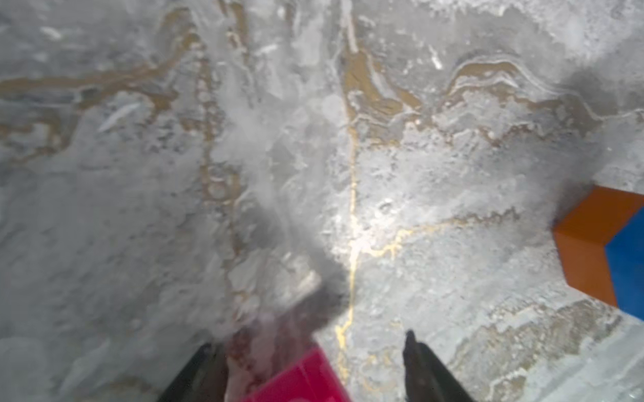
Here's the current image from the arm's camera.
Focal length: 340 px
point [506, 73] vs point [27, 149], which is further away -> Point [506, 73]
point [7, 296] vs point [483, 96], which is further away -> Point [483, 96]
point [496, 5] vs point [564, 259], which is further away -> Point [564, 259]
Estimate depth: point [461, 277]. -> ~128 millimeters
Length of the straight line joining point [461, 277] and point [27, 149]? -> ~132 millimeters
